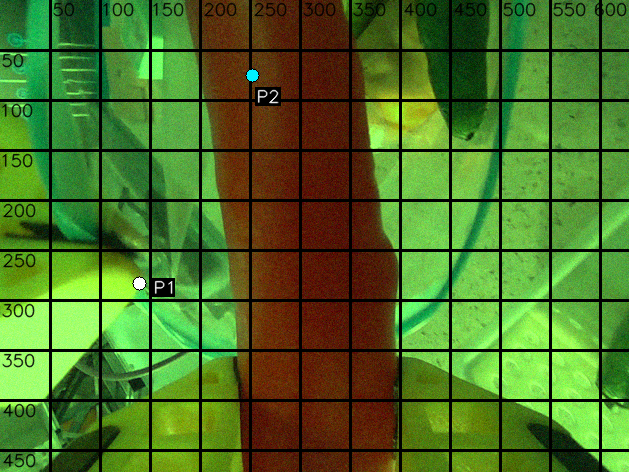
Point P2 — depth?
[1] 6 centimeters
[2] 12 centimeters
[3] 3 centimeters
1
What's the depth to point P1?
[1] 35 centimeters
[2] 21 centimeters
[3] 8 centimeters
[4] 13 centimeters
3
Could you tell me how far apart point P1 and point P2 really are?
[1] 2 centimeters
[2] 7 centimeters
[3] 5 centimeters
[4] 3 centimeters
3
